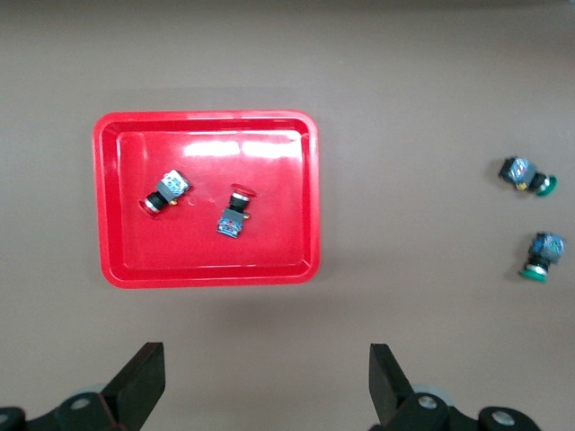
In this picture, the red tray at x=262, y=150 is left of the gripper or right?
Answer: left
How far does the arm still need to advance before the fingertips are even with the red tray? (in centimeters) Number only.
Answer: 39.8
